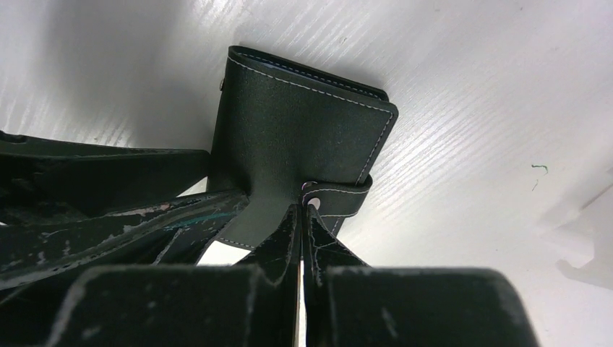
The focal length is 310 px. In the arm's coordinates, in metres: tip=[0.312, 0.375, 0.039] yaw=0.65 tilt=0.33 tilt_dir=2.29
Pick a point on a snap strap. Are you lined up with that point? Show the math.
Snap strap: at (341, 199)
Spot straight below the gripper: (302, 196)
Gap right in the picture ≈ 0.019 m
Gap up in the picture ≈ 0.000 m
Picture right, in the arm's axes = (cos(yaw), sin(yaw)) = (cos(0.65), sin(0.65)) = (0.796, 0.605)
Picture up, in the arm's axes = (-sin(yaw), cos(yaw)) = (-0.605, 0.796)
Move = gap right * picture right + gap up * picture up = 0.019 * (0.796, 0.605) + 0.000 * (-0.605, 0.796) = (0.015, 0.011) m
Goal = tip + move = (0.312, 0.375) + (0.015, 0.011) = (0.327, 0.386) m
Length of the move = sqrt(0.015^2 + 0.011^2) = 0.019 m
Lined up (within 0.02 m)? 0.019 < 0.02, so yes
